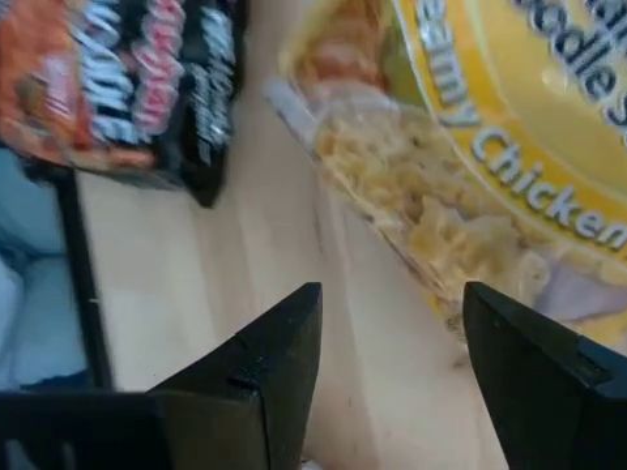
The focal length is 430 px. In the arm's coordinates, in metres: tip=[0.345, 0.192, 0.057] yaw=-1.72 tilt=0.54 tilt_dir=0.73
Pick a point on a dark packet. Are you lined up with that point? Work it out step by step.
Dark packet: pixel (116, 78)
Spot straight below the gripper: (425, 295)
Offset right in the image: about -0.124 m
Offset up in the image: about 0.079 m
Image right, in the arm's axes = (cos(yaw), sin(yaw)) = (cos(-1.72), sin(-1.72)) = (-0.149, -0.989)
Image up, in the arm's axes = (-sin(yaw), cos(yaw)) = (0.989, -0.149)
Move = offset right * image right + offset up * image up = -0.124 * (-0.149, -0.989) + 0.079 * (0.989, -0.149) = (0.097, 0.111) m
Target = tip + move = (0.345, 0.192) + (0.097, 0.111) = (0.442, 0.303) m
Distance to move = sqrt(0.097^2 + 0.111^2) = 0.147 m
Lined up (within 0.02 m)? 0.147 >= 0.02, so no
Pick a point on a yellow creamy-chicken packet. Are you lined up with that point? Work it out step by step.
Yellow creamy-chicken packet: pixel (561, 170)
Spot straight below the gripper: (425, 295)
Offset right in the image: about 0.037 m
Offset up in the image: about 0.033 m
Image right, in the arm's axes = (cos(yaw), sin(yaw)) = (cos(-1.72), sin(-1.72)) = (-0.149, -0.989)
Image up, in the arm's axes = (-sin(yaw), cos(yaw)) = (0.989, -0.149)
Move = offset right * image right + offset up * image up = 0.037 * (-0.149, -0.989) + 0.033 * (0.989, -0.149) = (0.027, -0.042) m
Target = tip + move = (0.345, 0.192) + (0.027, -0.042) = (0.372, 0.150) m
Distance to move = sqrt(0.027^2 + (-0.042)^2) = 0.050 m
Lined up (within 0.02 m)? 0.050 >= 0.02, so no
